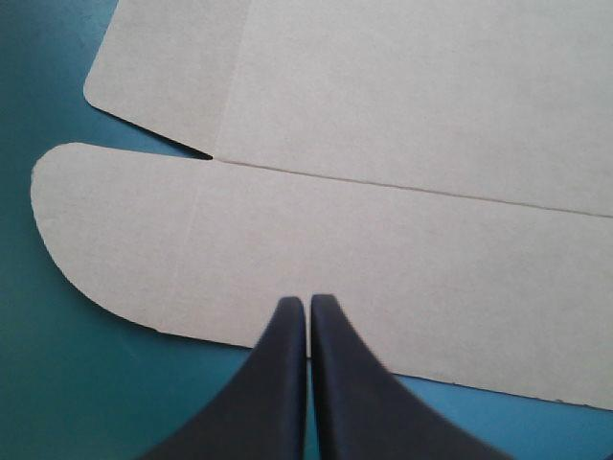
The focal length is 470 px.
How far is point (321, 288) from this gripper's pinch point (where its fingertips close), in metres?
0.119

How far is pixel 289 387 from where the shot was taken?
7.7cm

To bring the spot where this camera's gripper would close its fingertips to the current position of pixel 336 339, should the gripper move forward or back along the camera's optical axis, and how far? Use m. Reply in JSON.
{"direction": "back", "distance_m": 0.028}

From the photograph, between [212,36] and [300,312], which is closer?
[300,312]

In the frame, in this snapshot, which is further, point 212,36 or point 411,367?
point 212,36

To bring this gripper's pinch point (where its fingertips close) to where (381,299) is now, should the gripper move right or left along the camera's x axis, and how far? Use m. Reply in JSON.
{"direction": "right", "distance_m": 0.038}

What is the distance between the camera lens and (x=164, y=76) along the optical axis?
0.969 ft

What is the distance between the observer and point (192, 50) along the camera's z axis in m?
0.305

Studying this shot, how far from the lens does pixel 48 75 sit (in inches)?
11.57

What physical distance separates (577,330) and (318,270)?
0.418 feet

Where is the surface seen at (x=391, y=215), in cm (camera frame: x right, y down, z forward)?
(4.8, 0.5, 25.6)

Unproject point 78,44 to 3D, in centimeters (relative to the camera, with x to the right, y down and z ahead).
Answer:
(-14.3, -10.3, 30.4)

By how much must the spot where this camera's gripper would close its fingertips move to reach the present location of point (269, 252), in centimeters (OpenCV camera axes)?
(-1.9, -0.7, 12.7)

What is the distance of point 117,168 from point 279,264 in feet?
0.354

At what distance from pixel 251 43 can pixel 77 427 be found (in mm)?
235

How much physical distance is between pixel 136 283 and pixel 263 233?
0.069m

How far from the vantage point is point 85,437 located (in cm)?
21.0

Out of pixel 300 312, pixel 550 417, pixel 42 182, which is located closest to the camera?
pixel 300 312

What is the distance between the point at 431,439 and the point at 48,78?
0.309 m

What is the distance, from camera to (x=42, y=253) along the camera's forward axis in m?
0.246

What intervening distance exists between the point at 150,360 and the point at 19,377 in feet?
0.196

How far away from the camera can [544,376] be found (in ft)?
0.727

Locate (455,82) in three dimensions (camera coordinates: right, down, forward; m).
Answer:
(0.094, -0.076, 0.294)

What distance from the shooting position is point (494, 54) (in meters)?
0.305

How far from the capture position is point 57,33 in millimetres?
308

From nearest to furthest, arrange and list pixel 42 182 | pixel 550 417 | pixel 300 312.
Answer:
pixel 300 312 → pixel 550 417 → pixel 42 182
